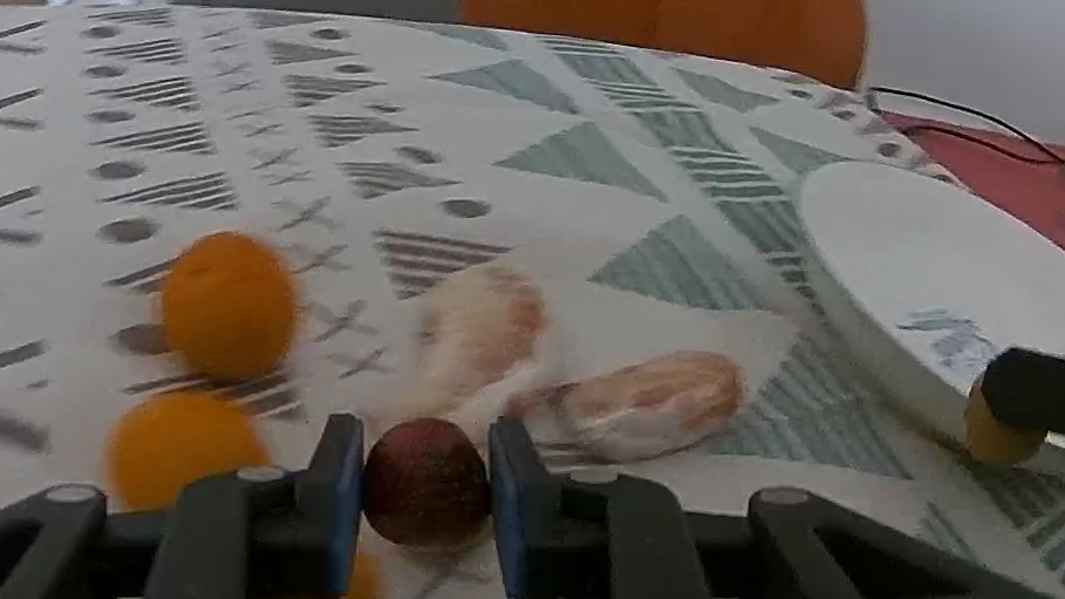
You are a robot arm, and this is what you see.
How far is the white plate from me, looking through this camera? about 37.6cm
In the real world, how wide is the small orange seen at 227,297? about 3.9cm
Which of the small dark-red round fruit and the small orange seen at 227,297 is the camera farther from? the small orange
